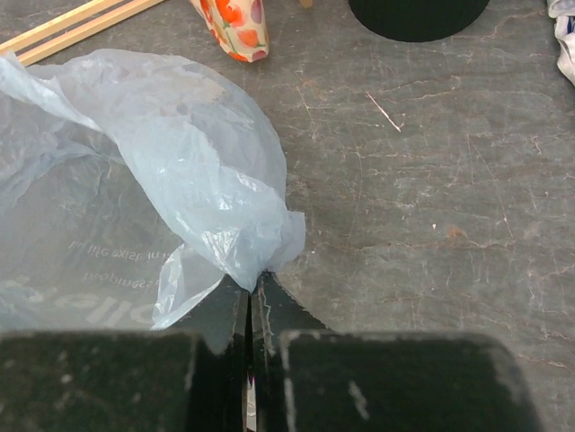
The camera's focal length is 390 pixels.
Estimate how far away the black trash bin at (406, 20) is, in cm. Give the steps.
True span: about 13.8 cm
Edge pixels: (359, 21), (473, 21)
Span in the image = 473 - 359 = 114 px
Distance = focal length * true span / span in the image = 390 * 13.8 / 114 = 47.2 cm
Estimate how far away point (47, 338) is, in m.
0.033
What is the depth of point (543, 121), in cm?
43.6
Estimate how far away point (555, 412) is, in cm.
34.9
